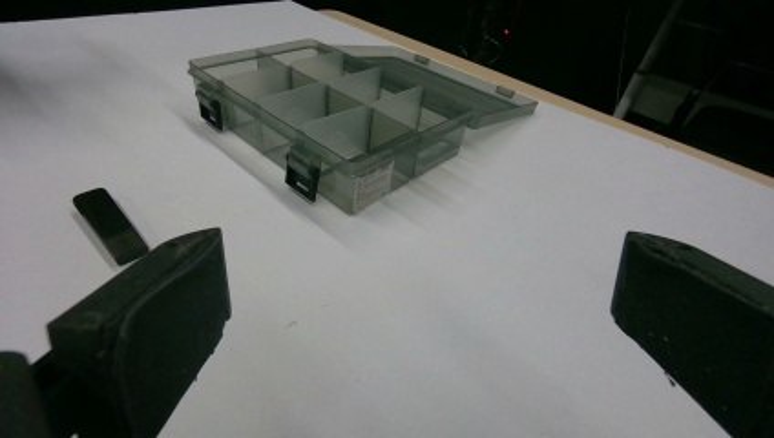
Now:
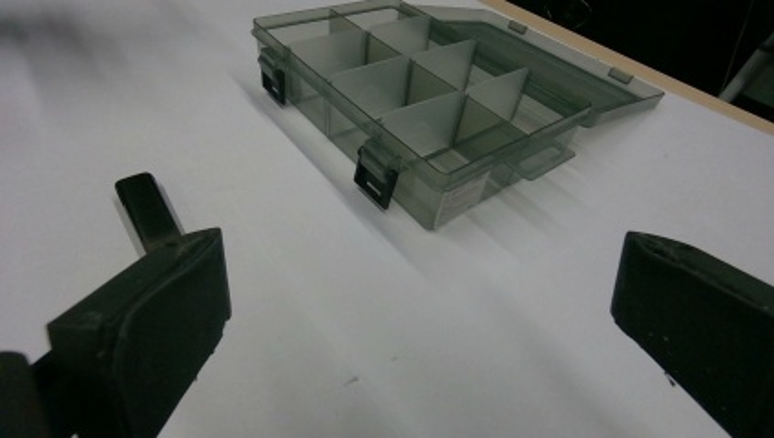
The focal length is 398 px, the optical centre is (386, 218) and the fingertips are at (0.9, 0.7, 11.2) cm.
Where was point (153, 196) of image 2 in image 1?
[110, 206]
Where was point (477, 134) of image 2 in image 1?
[388, 141]
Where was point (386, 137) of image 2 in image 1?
[307, 142]
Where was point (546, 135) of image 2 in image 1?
[437, 134]
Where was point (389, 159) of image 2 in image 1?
[311, 158]
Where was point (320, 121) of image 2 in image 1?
[254, 141]
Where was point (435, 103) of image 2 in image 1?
[346, 115]
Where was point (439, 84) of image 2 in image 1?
[351, 103]
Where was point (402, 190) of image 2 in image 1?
[327, 187]
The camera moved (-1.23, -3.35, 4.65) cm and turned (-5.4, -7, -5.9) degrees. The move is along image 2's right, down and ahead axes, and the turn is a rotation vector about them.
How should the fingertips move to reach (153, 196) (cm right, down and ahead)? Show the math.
In image 1: (110, 206)
Lens distortion: small
With the camera's turn undone = (110, 206) rotated by (5.4, 7, 5.9) degrees = (179, 146)
Parallax in y = 146 − 196 = -50 px
Pixels from centre = 146 − 218 = -72 px
Depth = (focal length × move down − pixels from centre × move ahead) / parallax = (398 × (-3.35) − (-72) × 4.65) / (-50) = (-1333.3 − (-334.8)) / (-50) = -998.5 / (-50) = 20.0 cm
Right of the camera = (x − centre x) × depth / focal length = (153 − 386) × 20.0 / 398 = -11.7 cm
Down from the camera = (y − centre y) × depth / focal length = (196 − 218) × 20.0 / 398 = -1.1 cm
Offset = (right, down, depth) − fingertips = (-11.7, -1.1, 20.0) − (0.9, 0.7, 11.2) = (-12.6, -1.8, 8.8) cm
Between the fingers? no
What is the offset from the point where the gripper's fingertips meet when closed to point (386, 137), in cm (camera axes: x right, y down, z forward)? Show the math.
In image 1: (307, 142)
Lens distortion: small
With the camera's turn undone = (307, 142) rotated by (5.4, 7, 5.9) degrees = (365, 98)
Parallax in y = 98 − 137 = -39 px
Pixels from centre = 98 − 218 = -120 px
Depth = (focal length × move down − pixels from centre × move ahead) / parallax = (398 × (-3.35) − (-120) × 4.65) / (-39) = (-1333.3 − (-558)) / (-39) = -775.3 / (-39) = 19.9 cm
Right of the camera = (x − centre x) × depth / focal length = (386 − 386) × 19.9 / 398 = 0.0 cm
Down from the camera = (y − centre y) × depth / focal length = (137 − 218) × 19.9 / 398 = -4.0 cm
Offset = (right, down, depth) − fingertips = (0.0, -4.0, 19.9) − (0.9, 0.7, 11.2) = (-0.9, -4.7, 8.7) cm
Between the fingers? no
